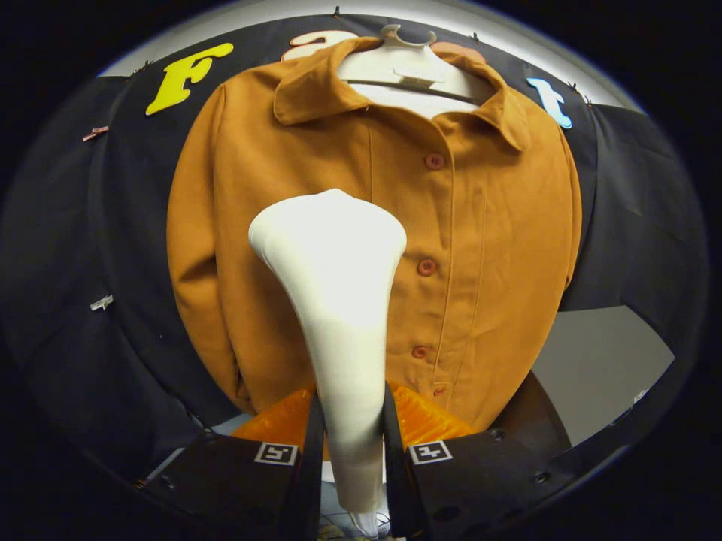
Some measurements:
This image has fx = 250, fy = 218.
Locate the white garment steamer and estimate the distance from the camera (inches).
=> x=334, y=300, 4.4 inches
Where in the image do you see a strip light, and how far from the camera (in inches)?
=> I don't see the strip light anywhere in the frame.
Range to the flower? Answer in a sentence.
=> I can't answer that: there isn't a flower in the photo.
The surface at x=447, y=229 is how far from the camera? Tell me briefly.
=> 7.3 inches from the camera.
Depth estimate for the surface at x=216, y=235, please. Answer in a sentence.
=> I'd say 6.7 inches.
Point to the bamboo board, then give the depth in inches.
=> I don't see any bamboo board in this image.
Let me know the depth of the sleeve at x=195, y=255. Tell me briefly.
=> Around 6.5 inches.
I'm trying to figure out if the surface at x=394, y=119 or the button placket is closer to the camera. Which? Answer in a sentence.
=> The surface at x=394, y=119 is closer.
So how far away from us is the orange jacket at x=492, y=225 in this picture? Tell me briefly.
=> Somewhere near 7.4 inches.
